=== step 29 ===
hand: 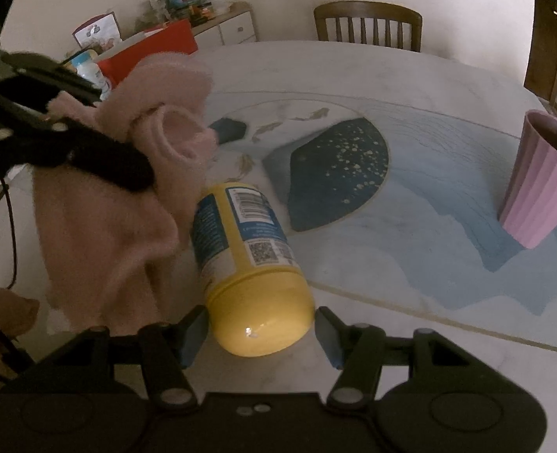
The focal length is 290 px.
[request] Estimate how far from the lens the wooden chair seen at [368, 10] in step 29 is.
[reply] Roughly 919mm.
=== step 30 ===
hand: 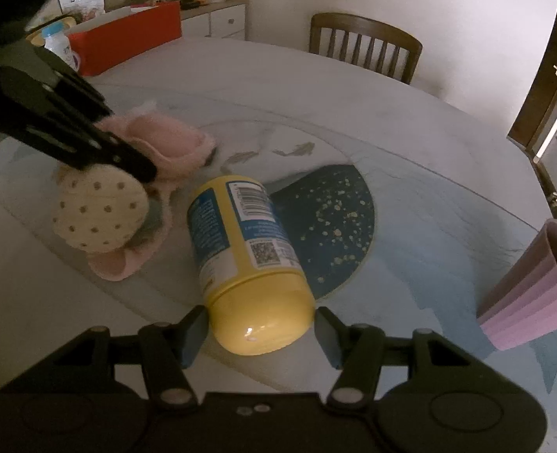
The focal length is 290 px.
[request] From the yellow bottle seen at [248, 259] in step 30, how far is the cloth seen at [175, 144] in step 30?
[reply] Roughly 114mm.
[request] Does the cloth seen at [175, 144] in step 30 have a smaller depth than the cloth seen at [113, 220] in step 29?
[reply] No.
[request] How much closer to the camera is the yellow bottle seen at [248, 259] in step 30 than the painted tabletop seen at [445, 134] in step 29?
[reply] 165mm.
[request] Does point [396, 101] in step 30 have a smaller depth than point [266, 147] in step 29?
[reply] No.
